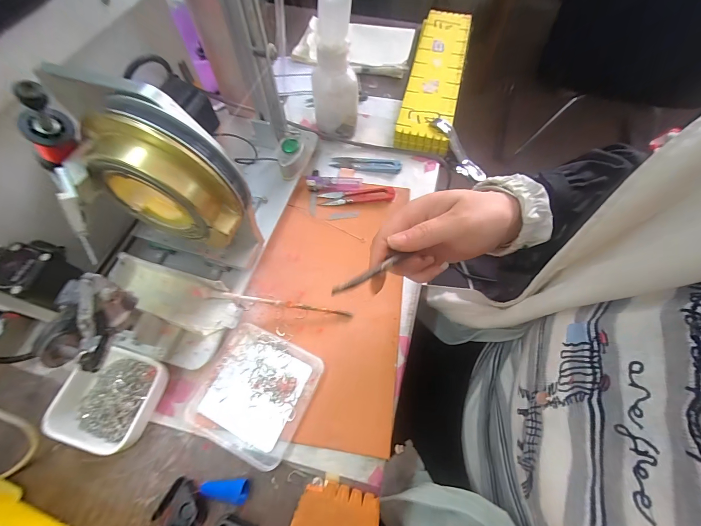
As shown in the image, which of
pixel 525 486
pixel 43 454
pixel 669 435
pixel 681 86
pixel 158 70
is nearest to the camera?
pixel 669 435

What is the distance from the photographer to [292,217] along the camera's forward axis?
403 mm

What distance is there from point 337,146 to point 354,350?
30.3 centimetres

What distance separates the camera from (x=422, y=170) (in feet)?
1.455

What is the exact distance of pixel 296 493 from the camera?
27.1 centimetres

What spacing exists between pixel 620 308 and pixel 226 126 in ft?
1.695

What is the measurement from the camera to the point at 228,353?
1.057 ft

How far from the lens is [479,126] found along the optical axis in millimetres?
1725

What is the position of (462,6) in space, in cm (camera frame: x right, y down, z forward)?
(70.4, -161.4, 192.8)

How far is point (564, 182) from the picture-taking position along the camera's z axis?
0.281m

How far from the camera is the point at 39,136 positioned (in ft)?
0.640

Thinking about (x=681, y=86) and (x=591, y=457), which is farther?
(x=681, y=86)

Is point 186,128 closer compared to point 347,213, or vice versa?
point 186,128

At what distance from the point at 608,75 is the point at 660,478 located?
133.8cm

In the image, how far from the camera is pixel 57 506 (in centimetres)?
27.0

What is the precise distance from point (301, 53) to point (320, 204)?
0.335m

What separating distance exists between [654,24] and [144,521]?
151.5 cm

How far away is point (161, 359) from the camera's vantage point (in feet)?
0.977

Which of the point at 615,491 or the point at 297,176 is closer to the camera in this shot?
the point at 615,491

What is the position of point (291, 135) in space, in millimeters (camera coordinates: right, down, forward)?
(-85, -185, 445)

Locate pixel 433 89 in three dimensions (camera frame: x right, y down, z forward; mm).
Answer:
(133, -279, 492)

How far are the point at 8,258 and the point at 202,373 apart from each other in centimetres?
18.7

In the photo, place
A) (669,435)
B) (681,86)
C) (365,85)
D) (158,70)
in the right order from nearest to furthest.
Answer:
(669,435) < (158,70) < (365,85) < (681,86)
